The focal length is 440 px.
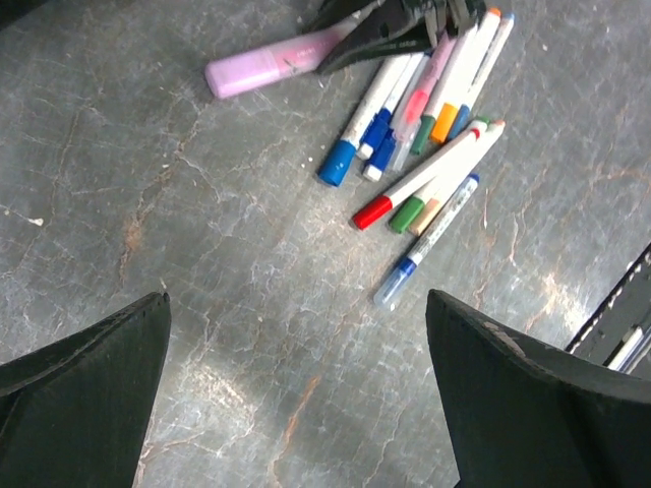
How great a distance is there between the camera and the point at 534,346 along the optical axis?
0.098 meters

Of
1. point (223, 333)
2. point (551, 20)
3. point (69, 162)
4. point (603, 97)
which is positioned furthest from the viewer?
point (603, 97)

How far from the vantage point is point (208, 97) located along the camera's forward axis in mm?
295

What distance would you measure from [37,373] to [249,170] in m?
0.242

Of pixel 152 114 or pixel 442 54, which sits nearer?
pixel 152 114

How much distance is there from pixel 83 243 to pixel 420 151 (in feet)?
0.822

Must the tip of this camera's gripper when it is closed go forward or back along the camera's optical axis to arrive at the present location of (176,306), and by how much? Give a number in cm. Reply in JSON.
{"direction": "forward", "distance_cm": 14.4}

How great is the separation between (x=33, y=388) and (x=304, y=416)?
28.0cm

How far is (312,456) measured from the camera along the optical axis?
0.333 metres

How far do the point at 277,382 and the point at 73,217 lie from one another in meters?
0.179

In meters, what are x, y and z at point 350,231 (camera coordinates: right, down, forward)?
(0.018, -0.010, 0.337)

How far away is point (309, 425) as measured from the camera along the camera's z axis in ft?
1.087

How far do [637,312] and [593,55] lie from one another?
9.98 inches

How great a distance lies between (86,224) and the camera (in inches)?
10.67

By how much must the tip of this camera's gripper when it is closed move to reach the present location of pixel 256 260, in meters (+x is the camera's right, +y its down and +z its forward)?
(-0.039, -0.007, 0.163)

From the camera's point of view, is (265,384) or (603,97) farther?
(603,97)

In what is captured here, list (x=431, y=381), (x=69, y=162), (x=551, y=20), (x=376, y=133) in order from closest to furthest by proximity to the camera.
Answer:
(x=69, y=162)
(x=376, y=133)
(x=431, y=381)
(x=551, y=20)

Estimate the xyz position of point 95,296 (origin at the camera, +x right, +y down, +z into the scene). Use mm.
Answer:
(-149, 34, 274)

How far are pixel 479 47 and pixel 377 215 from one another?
162 millimetres

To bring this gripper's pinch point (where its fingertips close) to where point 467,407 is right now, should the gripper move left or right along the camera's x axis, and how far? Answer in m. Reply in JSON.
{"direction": "right", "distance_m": 0.046}

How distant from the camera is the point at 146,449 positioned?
0.949ft

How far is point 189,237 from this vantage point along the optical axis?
29.4cm

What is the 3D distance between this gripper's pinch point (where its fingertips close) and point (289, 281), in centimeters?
17.3

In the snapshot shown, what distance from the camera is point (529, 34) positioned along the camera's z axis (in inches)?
15.40

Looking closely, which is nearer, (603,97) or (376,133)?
(376,133)

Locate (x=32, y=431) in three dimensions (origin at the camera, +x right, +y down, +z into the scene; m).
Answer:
(-0.049, 0.031, 0.070)

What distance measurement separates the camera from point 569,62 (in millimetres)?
409
